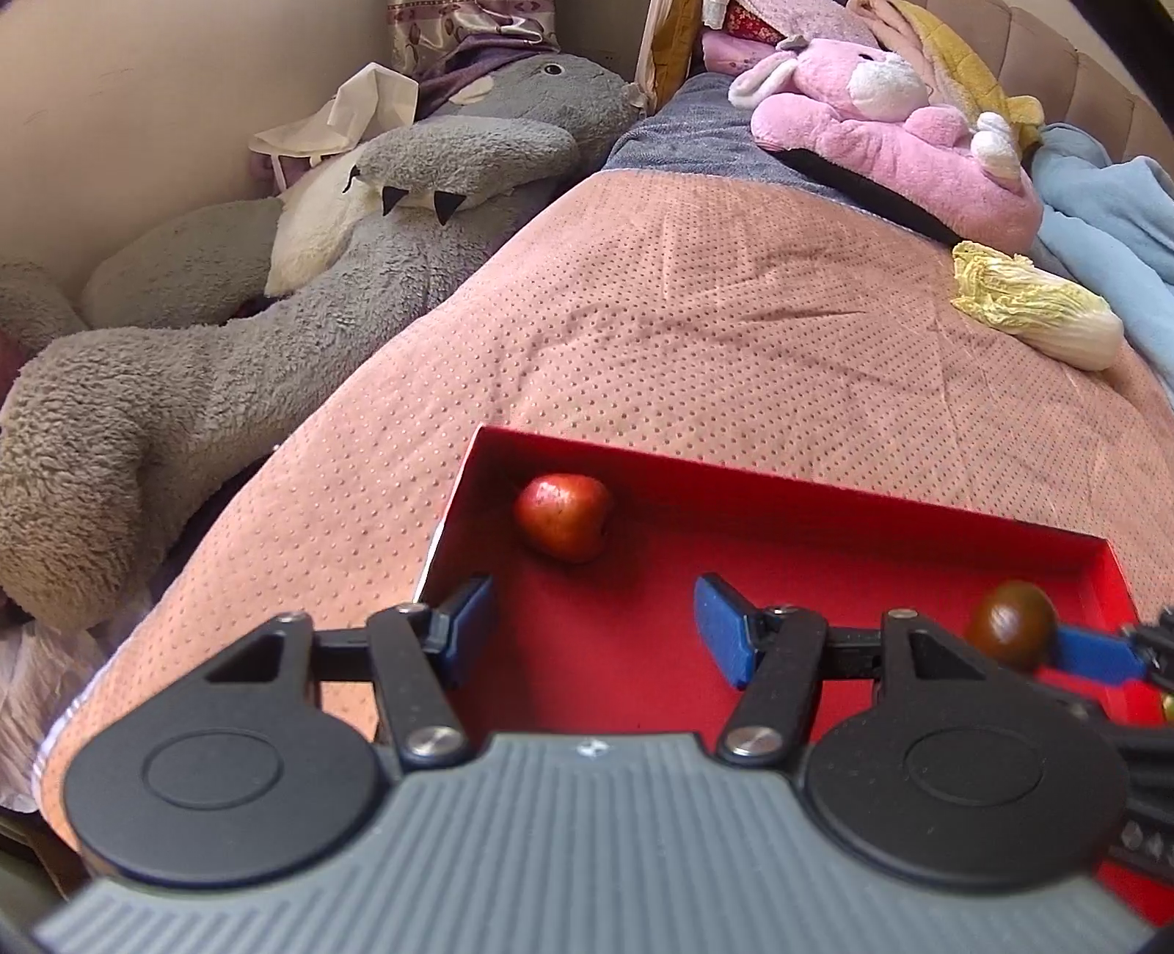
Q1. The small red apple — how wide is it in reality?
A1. 3.0 centimetres.

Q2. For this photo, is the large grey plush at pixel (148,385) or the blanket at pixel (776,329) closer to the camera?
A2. The blanket.

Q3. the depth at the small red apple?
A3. 17.0 centimetres.

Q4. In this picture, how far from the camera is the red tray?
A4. 16.7 centimetres.

